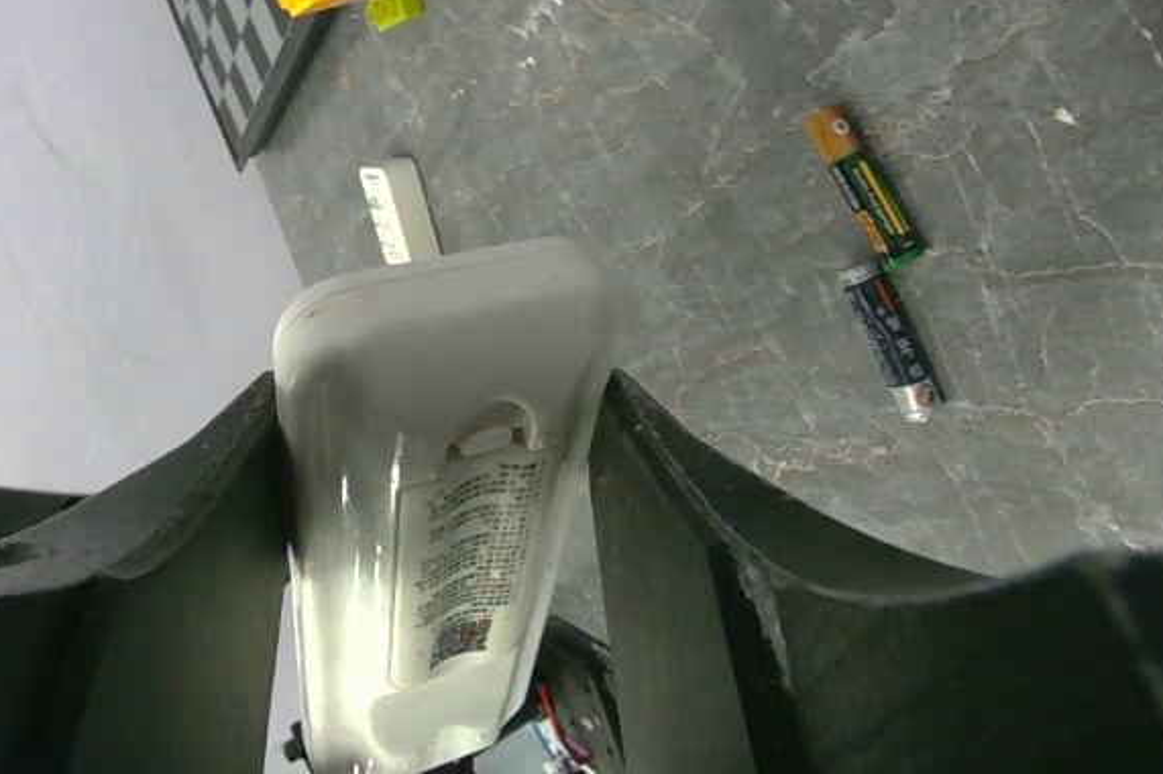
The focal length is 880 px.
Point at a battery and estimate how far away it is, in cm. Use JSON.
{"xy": [858, 178], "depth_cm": 20.9}
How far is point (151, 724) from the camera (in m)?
0.069
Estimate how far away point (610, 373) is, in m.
0.136
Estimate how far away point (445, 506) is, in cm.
12.9
